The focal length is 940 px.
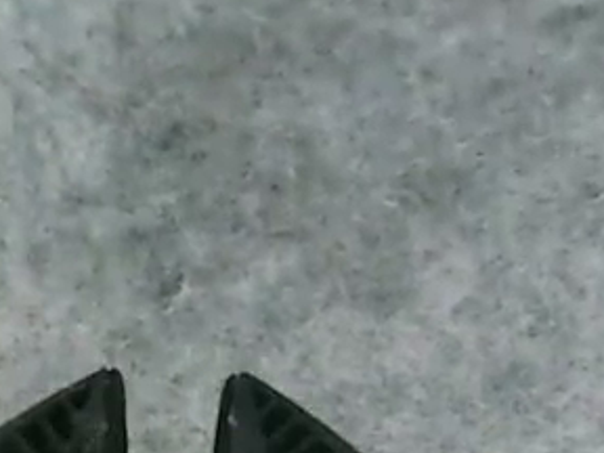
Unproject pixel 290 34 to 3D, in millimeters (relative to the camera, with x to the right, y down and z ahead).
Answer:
(-2, -26, 127)

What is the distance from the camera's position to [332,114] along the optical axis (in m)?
0.131

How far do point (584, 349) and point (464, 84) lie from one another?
44 mm

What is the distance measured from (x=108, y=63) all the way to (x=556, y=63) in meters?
0.060

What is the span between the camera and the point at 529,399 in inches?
5.73

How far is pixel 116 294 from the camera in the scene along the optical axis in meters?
0.134

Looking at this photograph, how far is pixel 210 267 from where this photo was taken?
13.5 centimetres

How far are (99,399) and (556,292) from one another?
0.068 metres

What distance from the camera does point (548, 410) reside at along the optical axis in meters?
0.146

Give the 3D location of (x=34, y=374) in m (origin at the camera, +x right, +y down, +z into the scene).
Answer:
(-0.039, 0.022, 0.136)

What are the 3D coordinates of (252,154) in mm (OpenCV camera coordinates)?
(-7, -10, 131)

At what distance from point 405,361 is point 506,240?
2.3 cm

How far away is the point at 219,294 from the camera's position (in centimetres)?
13.6

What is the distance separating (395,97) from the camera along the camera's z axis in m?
0.131

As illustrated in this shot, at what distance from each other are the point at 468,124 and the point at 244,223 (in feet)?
0.110

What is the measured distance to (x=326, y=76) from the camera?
129 mm

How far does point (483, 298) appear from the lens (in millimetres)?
140
